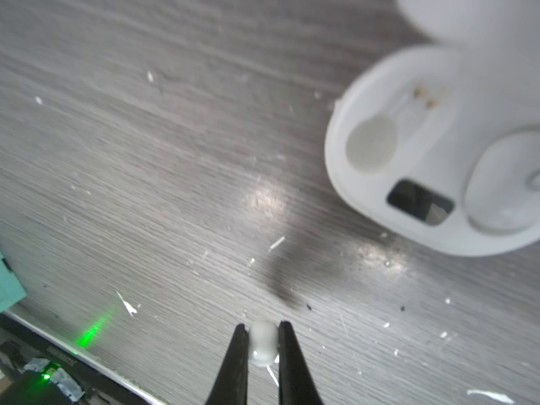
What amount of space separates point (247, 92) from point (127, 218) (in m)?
0.09

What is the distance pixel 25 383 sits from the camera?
0.20 meters

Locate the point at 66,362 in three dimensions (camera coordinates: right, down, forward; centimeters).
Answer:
(-20.0, 14.8, 21.3)

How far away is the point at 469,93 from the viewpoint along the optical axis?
0.05 m

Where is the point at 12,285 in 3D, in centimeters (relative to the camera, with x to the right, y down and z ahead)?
(-22.2, 6.7, 18.6)

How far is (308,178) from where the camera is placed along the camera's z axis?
3.40 inches

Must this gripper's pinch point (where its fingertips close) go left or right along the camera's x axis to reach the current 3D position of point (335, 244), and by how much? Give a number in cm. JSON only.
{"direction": "right", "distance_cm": 3.1}

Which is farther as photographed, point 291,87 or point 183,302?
point 183,302

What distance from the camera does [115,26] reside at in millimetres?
83

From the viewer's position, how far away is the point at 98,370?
21.2cm

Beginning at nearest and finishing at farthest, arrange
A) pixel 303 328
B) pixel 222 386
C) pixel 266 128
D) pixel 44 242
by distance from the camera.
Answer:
1. pixel 222 386
2. pixel 266 128
3. pixel 303 328
4. pixel 44 242

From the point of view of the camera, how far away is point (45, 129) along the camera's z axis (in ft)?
0.37

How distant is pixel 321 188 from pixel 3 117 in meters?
0.17

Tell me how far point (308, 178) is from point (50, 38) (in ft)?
0.40

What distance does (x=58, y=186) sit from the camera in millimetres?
128

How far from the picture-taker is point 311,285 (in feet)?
0.35

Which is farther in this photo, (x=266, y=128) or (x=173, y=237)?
(x=173, y=237)

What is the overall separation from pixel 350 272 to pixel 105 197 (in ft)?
0.43

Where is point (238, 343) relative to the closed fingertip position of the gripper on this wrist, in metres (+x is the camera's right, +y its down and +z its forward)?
(-0.007, -0.005, -0.015)

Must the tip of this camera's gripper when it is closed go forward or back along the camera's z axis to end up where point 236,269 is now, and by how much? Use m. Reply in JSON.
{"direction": "forward", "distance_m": 0.021}

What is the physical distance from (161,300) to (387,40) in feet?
0.54

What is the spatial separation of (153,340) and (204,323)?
5.8cm

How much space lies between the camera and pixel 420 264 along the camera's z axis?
88 mm

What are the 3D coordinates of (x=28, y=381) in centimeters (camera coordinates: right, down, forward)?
(-22.5, 15.6, 20.0)

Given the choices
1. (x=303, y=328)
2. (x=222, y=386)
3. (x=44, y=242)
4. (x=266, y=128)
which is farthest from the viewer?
(x=44, y=242)

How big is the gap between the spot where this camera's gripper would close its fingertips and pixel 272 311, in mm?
26

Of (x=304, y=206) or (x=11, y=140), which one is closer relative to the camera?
(x=304, y=206)
